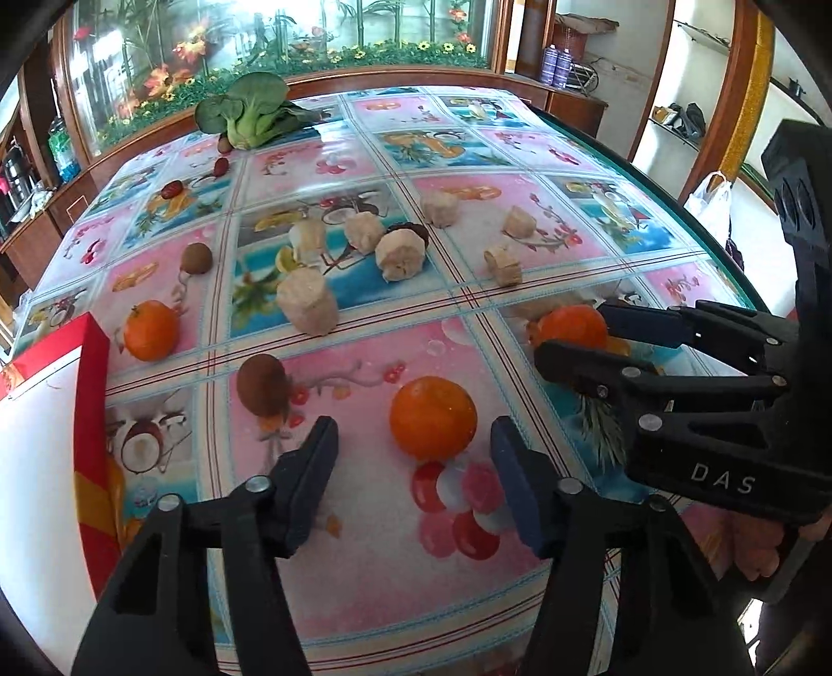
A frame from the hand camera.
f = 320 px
To pick up the orange, how wide is it across, in m? A rough figure will do. Answer in JSON.

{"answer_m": 0.03}

Let me check the distance from the worktop at (x=364, y=562) to the leafy green vegetable at (x=245, y=112). Use m. A rough figure will do. Answer in JSON.

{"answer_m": 0.44}

